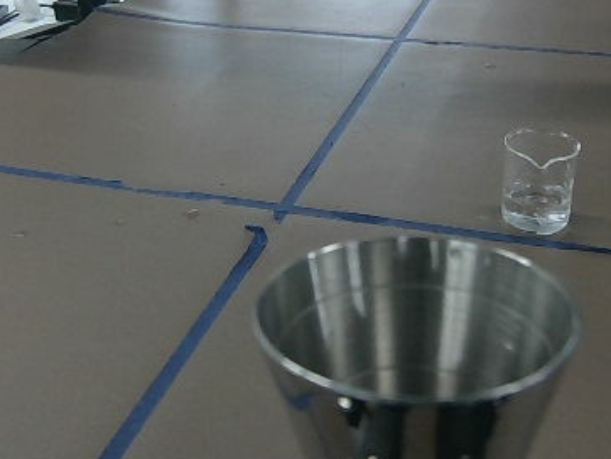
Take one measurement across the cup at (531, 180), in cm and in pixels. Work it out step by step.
Physical span: about 4.5 cm
Endpoints: (503, 177), (572, 185)
Apparent span = sqrt((572 - 503)^2 + (185 - 177)^2) = 69 px
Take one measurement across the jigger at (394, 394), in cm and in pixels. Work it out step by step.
Physical span: about 5.9 cm
Endpoints: (282, 394), (551, 394)
Apparent span = 551 - 282 = 269 px
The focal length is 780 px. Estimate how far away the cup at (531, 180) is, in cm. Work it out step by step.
Depth = focal length * physical span / apparent span = 780 * 4.5 / 69 = 50.9 cm
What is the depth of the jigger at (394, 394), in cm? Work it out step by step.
Depth = focal length * physical span / apparent span = 780 * 5.9 / 269 = 17.1 cm
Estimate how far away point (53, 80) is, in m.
0.800
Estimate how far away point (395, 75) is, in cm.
80.7
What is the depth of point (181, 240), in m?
0.528
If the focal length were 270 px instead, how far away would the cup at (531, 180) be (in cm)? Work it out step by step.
Depth = focal length * physical span / apparent span = 270 * 4.5 / 69 = 17.6 cm
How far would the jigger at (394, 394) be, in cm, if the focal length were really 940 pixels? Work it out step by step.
Depth = focal length * physical span / apparent span = 940 * 5.9 / 269 = 20.6 cm
